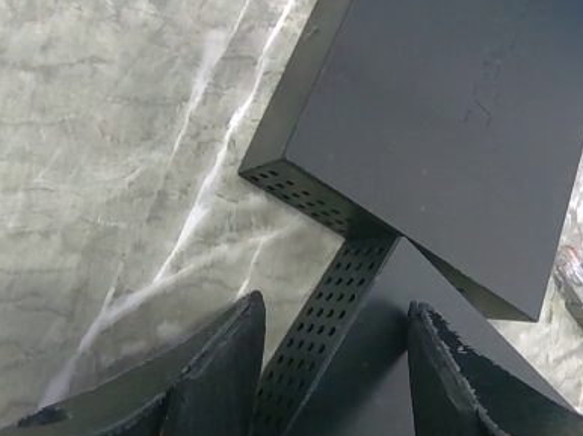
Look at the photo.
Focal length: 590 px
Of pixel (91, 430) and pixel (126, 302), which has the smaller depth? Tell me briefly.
The nearer to the camera, of pixel (91, 430) and pixel (126, 302), is pixel (91, 430).
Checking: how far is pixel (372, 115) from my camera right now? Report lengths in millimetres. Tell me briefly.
In camera coordinates, pixel (372, 115) has a depth of 147 mm.
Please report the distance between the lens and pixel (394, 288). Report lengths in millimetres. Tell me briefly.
Relative to the camera, pixel (394, 288) sits at a depth of 147 mm.
